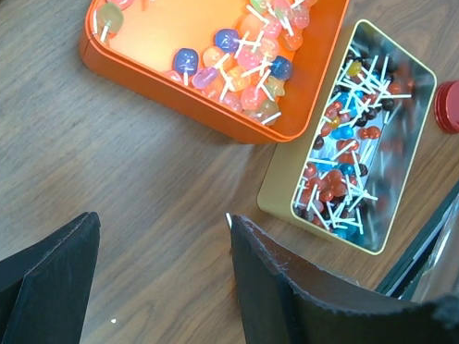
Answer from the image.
- depth of the orange tray at column 202, row 4: 314 millimetres
- the gold tin at column 393, row 156 long side: 196 millimetres
- the gold tin at column 393, row 156 range from camera: 383 millimetres
